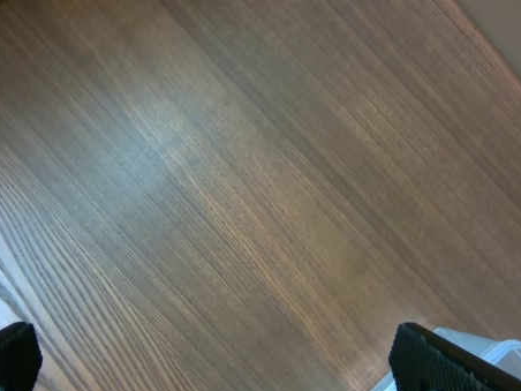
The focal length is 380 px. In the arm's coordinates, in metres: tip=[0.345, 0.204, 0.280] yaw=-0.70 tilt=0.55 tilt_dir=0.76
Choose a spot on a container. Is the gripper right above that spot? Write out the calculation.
Container: at (511, 355)
Where the gripper would land: (198, 267)
Gap right in the picture ≈ 0.267 m
Gap up in the picture ≈ -0.068 m
Picture right, in the arm's axes = (cos(yaw), sin(yaw)) = (cos(-0.70), sin(-0.70)) = (0.765, -0.644)
Picture up, in the arm's axes = (-sin(yaw), cos(yaw)) = (0.644, 0.765)
Move = gap right * picture right + gap up * picture up = 0.267 * (0.765, -0.644) + (-0.068) * (0.644, 0.765) = (0.160, -0.224) m
Target = tip + move = (0.345, 0.204) + (0.160, -0.224) = (0.505, -0.020) m
Distance to move = sqrt(0.160^2 + (-0.224)^2) = 0.275 m
Lined up (within 0.02 m)? 0.275 >= 0.02, so no
